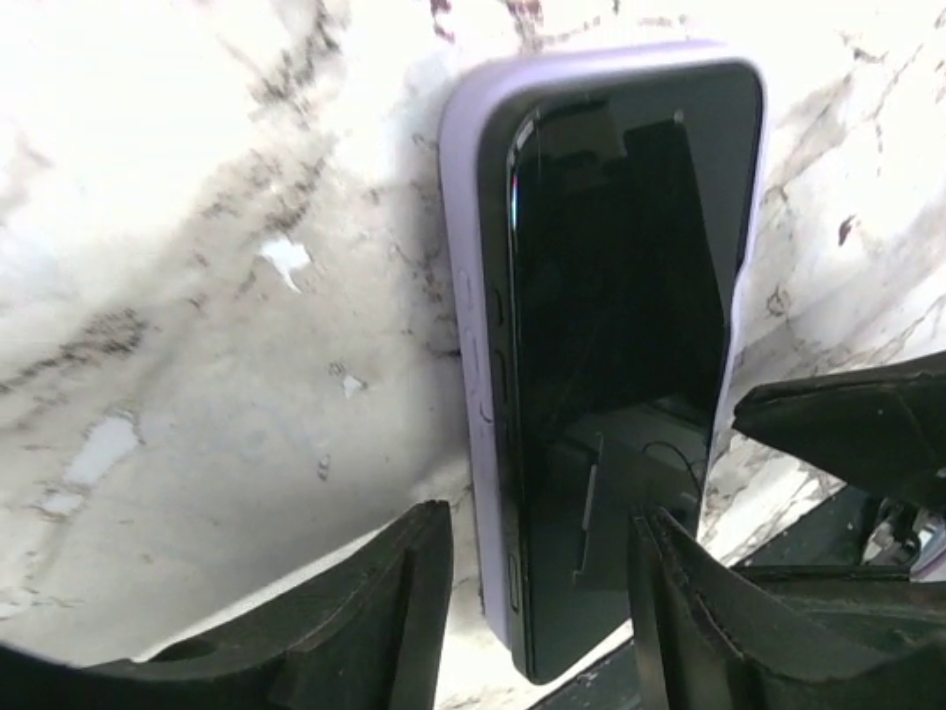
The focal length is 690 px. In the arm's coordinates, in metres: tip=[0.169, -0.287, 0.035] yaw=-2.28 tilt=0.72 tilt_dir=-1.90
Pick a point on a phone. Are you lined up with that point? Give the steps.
Phone: pixel (597, 172)
Going straight down, the gripper lands at: (535, 516)
Error right in the picture ≈ 0.017 m
Error up in the picture ≈ 0.070 m
Picture right, in the arm's axes = (cos(yaw), sin(yaw)) = (cos(-2.28), sin(-2.28)) = (-0.651, -0.759)
Picture up, in the arm's axes = (-sin(yaw), cos(yaw)) = (0.759, -0.651)
Move = error right × picture right + error up × picture up = 0.017 × (-0.651, -0.759) + 0.070 × (0.759, -0.651) = (0.042, -0.058) m
New position = tip + move = (0.169, -0.287) + (0.042, -0.058) = (0.211, -0.345) m
Distance to move = √(0.042² + (-0.058)²) = 0.072 m
Lined up (within 0.02 m)? 0.072 ≥ 0.02, so no
